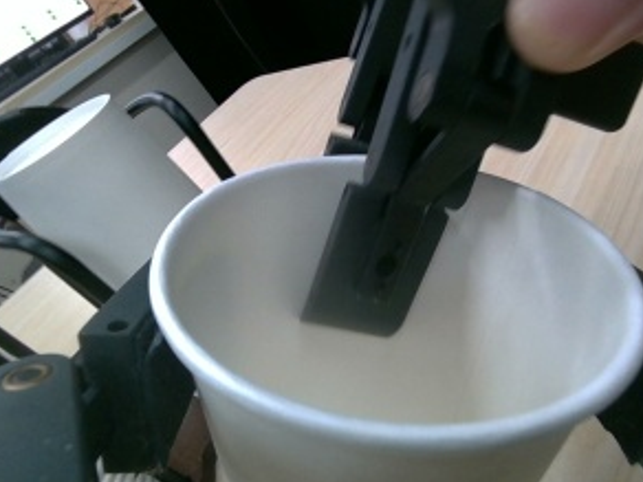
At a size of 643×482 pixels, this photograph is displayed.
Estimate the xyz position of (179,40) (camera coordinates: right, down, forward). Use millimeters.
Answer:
(-410, -580, 1382)

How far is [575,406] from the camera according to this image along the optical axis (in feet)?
0.170

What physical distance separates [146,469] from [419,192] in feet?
0.224

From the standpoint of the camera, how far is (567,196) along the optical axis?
236 mm

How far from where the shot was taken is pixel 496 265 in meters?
0.096

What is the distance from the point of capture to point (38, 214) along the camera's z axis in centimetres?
17.3

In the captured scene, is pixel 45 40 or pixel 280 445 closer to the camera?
pixel 280 445

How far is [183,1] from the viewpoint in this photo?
4.464 feet

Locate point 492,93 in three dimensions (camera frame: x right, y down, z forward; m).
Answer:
(0.025, -0.022, 0.069)

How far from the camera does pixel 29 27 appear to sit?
1576 mm

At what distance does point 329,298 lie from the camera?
0.321 feet

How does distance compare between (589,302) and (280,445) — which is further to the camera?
(589,302)

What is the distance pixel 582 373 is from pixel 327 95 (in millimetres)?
451

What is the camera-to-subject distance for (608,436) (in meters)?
0.154

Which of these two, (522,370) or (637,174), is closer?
(522,370)

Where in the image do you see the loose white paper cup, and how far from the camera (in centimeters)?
[393, 346], 11.5 centimeters
